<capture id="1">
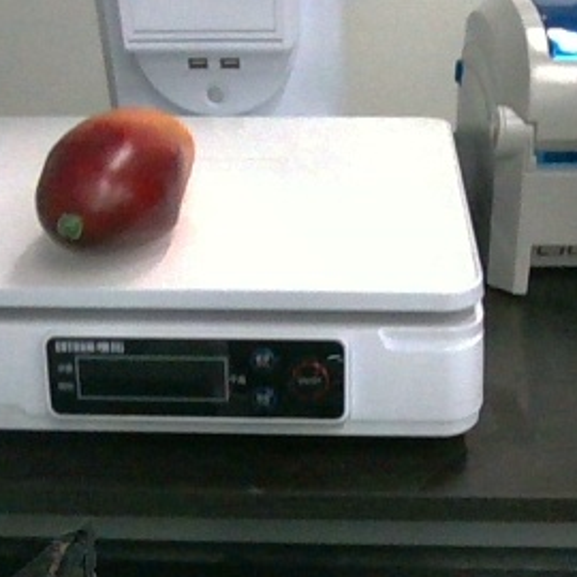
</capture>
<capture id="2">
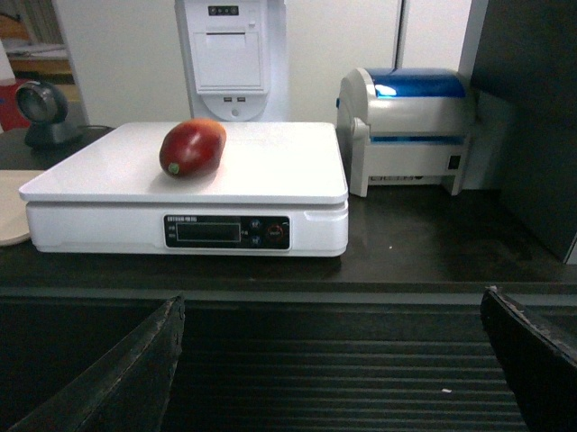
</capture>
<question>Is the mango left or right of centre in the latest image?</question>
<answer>Left.</answer>
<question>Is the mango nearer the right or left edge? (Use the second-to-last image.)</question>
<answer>Left.</answer>
